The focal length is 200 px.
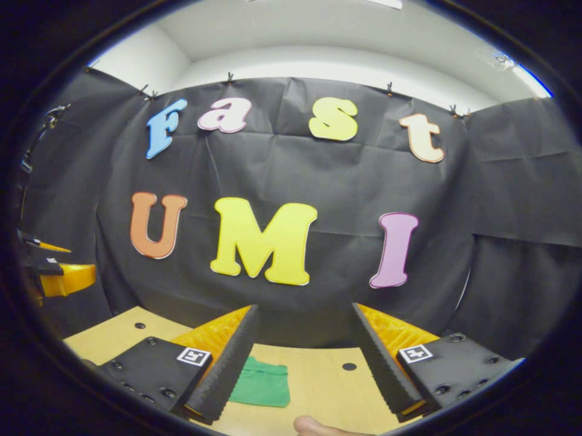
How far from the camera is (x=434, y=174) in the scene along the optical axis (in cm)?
59.6

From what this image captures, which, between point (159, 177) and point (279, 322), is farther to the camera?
point (159, 177)

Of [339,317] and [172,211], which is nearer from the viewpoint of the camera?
[339,317]

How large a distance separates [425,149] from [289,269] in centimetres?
76.0

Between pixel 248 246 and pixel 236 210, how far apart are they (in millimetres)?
148

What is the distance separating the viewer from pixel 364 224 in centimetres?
61.7

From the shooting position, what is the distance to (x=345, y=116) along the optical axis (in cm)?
67.5

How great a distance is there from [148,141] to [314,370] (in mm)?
1351

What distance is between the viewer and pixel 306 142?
67.3 cm

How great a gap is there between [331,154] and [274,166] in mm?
208

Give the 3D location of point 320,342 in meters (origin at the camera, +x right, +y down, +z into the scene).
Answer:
(0.110, 0.562, 0.620)

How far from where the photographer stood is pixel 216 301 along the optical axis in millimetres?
630

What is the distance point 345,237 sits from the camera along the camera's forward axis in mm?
621

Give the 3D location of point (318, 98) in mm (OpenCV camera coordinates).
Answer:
(111, -594, 691)

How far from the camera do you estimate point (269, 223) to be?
0.648 m

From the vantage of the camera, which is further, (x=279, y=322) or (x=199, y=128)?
(x=199, y=128)

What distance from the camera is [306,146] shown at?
0.670 m

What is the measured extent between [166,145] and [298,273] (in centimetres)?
84.4

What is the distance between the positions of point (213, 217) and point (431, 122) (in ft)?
3.450

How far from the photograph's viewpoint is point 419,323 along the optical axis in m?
0.565

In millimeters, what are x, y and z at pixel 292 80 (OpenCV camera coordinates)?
(-5, -746, 708)
